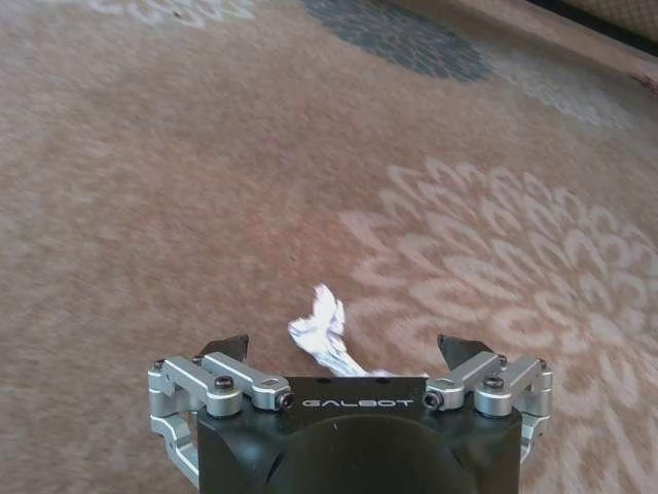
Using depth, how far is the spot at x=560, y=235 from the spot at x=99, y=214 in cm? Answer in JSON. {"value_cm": 41.1}
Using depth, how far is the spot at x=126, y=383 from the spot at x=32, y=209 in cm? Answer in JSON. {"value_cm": 13.0}
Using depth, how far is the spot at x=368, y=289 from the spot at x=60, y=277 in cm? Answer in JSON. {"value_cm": 18.4}
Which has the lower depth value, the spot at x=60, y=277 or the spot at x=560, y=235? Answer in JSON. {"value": "spot at x=60, y=277"}
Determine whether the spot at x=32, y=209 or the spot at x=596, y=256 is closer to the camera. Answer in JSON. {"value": "spot at x=32, y=209"}
